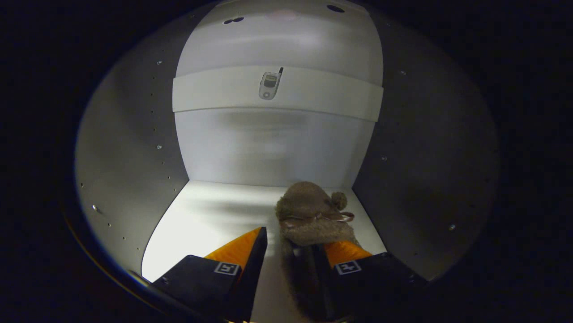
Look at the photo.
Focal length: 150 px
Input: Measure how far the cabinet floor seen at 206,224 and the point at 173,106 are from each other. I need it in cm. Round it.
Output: Approximately 23 centimetres
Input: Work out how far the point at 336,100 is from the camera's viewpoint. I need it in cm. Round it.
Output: Approximately 19 centimetres
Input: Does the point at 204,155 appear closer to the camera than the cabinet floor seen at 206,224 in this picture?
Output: No
